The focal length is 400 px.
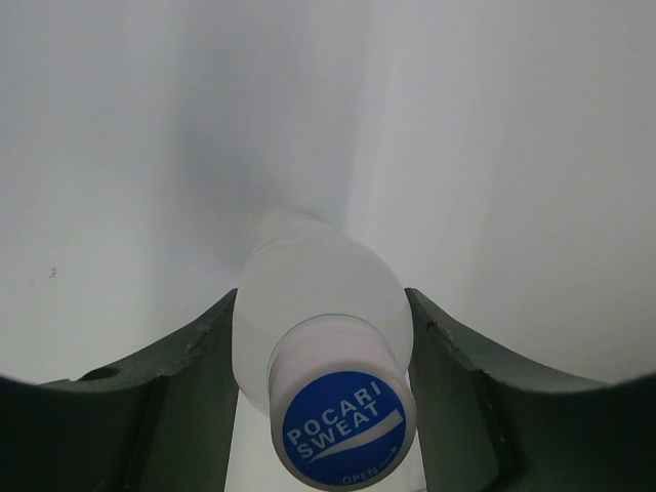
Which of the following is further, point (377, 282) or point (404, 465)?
point (404, 465)

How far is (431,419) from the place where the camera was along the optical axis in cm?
10.5

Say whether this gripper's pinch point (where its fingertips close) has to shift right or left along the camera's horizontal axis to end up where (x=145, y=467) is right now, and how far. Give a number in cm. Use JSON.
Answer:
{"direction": "left", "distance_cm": 3.0}

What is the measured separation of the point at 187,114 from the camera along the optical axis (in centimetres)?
25.2

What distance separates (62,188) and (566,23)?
13.82 inches

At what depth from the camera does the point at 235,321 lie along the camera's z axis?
117mm

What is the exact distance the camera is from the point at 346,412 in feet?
0.252

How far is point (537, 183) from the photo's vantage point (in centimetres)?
28.7

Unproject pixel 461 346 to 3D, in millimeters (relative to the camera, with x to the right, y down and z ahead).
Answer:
(29, 22, 88)

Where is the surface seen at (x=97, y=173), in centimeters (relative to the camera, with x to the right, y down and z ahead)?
(-14.8, -4.8, 25.2)

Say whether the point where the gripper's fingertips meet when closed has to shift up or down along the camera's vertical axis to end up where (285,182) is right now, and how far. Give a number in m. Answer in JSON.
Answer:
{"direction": "up", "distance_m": 0.062}

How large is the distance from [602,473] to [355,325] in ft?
0.181

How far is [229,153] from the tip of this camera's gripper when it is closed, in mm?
150

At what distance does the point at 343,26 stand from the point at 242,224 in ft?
0.472

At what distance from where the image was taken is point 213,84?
9.87 inches

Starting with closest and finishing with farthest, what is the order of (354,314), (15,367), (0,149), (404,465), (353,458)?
1. (353,458)
2. (354,314)
3. (0,149)
4. (15,367)
5. (404,465)

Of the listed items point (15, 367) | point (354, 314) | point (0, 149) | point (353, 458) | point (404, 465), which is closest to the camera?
point (353, 458)

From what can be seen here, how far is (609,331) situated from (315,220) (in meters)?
0.250

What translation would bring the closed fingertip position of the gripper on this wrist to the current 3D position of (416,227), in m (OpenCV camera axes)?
(0.062, -0.033, 0.133)

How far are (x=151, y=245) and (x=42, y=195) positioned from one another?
0.072 meters

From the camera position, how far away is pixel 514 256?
11.61 inches

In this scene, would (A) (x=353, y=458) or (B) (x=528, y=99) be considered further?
(B) (x=528, y=99)

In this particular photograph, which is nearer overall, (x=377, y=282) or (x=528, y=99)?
(x=377, y=282)

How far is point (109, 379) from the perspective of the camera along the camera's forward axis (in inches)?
2.68

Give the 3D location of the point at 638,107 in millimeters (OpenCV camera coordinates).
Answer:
(221, -103, 286)

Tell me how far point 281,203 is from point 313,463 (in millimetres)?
206

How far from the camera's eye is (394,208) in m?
0.278
